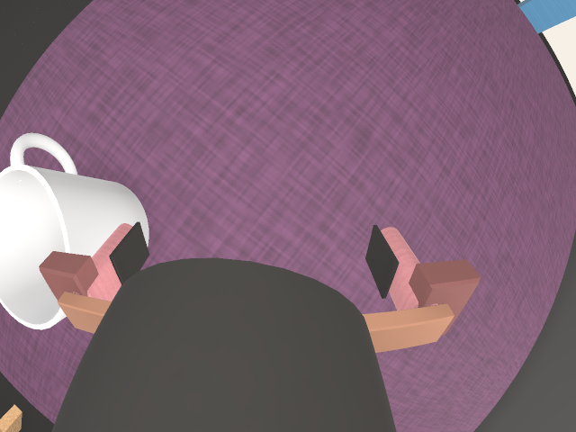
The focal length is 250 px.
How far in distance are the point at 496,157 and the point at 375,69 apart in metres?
0.21

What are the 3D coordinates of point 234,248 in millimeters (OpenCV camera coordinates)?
(-43, 26, 198)

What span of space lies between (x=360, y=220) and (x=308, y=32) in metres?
0.19

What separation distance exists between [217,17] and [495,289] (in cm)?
47.8

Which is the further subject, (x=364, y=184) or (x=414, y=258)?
(x=364, y=184)

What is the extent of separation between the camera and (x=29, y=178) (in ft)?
0.30

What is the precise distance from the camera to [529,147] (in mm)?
276

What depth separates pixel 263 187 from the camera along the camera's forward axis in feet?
0.66

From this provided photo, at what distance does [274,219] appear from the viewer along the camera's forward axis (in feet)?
0.67

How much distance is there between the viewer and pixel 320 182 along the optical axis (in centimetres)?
20.9

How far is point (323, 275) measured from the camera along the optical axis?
21.2cm

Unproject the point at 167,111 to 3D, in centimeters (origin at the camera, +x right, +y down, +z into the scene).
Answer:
(-10.1, -8.8, 18.3)

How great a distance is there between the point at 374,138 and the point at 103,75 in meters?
0.27

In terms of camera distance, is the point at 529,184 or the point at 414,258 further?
the point at 529,184

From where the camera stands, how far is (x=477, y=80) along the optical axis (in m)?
0.25

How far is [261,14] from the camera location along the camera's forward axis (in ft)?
0.63

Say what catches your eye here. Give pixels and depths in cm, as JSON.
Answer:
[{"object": "mug", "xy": [40, 228], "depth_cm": 12.5}]

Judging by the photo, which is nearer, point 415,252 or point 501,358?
point 415,252
